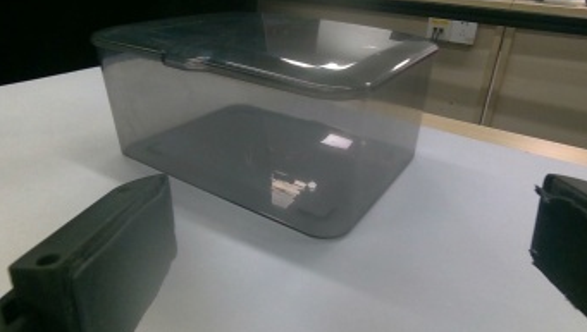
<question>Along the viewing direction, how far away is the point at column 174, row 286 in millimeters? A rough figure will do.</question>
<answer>~207 millimetres</answer>
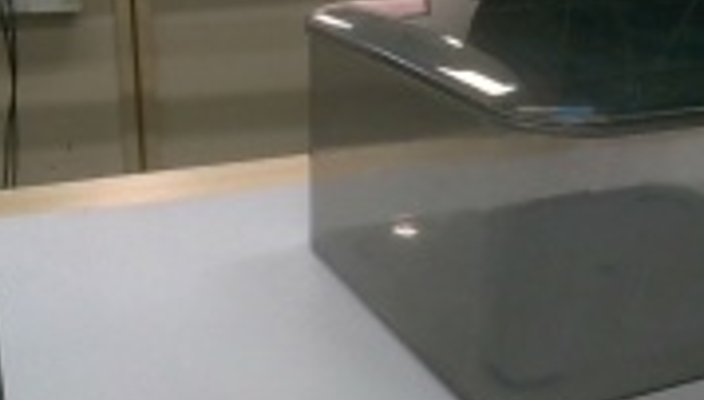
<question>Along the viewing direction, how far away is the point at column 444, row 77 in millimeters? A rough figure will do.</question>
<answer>~266 millimetres</answer>
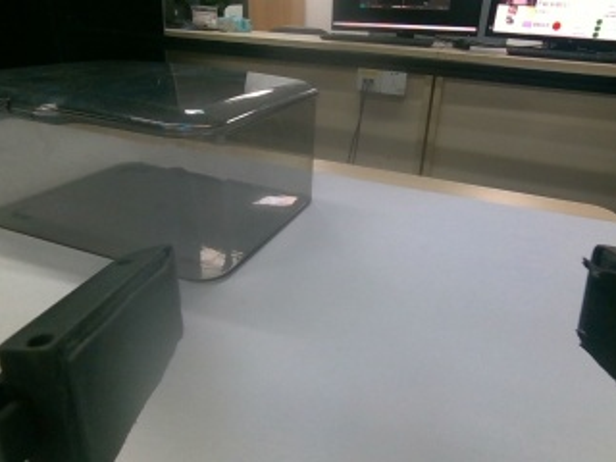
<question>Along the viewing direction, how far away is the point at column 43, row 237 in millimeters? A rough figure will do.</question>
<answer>~318 millimetres</answer>
